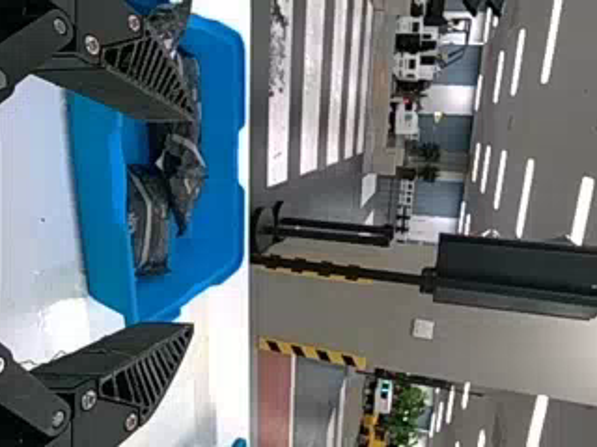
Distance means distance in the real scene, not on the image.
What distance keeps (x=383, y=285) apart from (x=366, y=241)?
316 mm

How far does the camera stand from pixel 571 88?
4665 millimetres

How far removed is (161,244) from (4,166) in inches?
6.44

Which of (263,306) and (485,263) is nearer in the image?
(485,263)

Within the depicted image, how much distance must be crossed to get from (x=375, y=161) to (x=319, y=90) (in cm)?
401.6

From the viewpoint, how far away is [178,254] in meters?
0.565

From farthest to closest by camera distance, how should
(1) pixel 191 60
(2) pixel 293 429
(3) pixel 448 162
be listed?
(3) pixel 448 162
(2) pixel 293 429
(1) pixel 191 60

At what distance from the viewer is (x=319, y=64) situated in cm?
366.5

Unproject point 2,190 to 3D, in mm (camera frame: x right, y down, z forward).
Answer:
(-233, -26, 340)

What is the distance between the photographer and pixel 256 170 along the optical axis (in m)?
2.703

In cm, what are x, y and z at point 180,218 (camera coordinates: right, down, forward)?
(-14.0, -0.6, 49.8)

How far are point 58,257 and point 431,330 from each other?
2541 millimetres

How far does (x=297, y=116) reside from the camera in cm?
329.0

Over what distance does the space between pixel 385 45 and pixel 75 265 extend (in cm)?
752.5

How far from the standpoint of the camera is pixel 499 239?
175.9cm

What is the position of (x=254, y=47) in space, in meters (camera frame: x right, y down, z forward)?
(-0.257, -1.056, 2.438)

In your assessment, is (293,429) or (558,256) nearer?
(558,256)

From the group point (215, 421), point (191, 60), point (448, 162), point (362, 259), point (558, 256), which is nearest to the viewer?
point (191, 60)

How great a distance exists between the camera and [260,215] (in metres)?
2.787

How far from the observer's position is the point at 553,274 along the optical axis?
1642 millimetres

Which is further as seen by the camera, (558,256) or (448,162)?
(448,162)

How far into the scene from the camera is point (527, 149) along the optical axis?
6229 millimetres

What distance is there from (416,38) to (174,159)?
9.729 meters
